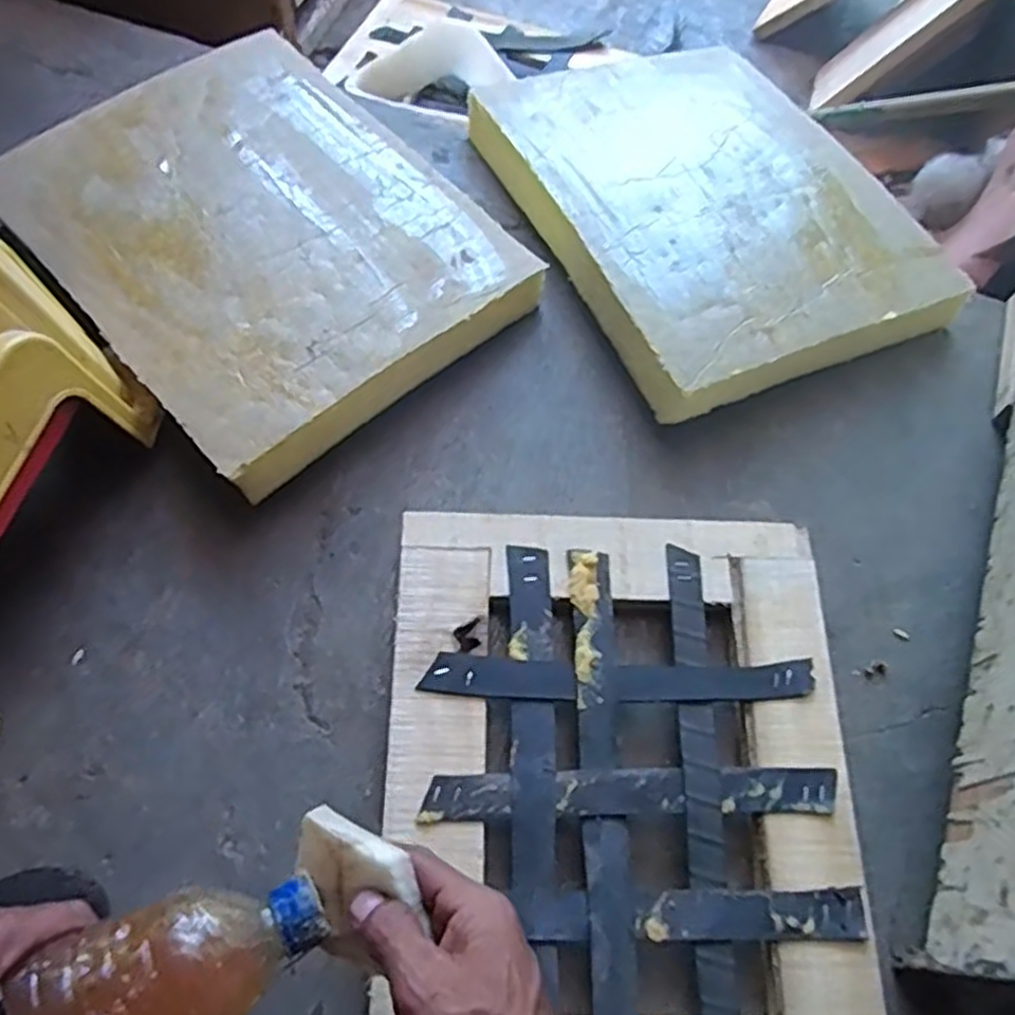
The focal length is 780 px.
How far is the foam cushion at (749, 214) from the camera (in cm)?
73.3
